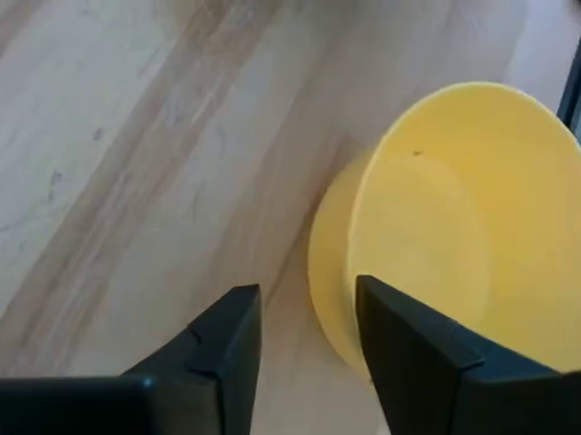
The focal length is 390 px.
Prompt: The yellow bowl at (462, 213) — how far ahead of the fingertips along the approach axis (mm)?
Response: 64 millimetres

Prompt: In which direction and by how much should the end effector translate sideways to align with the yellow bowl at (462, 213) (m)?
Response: Right 0.074 metres

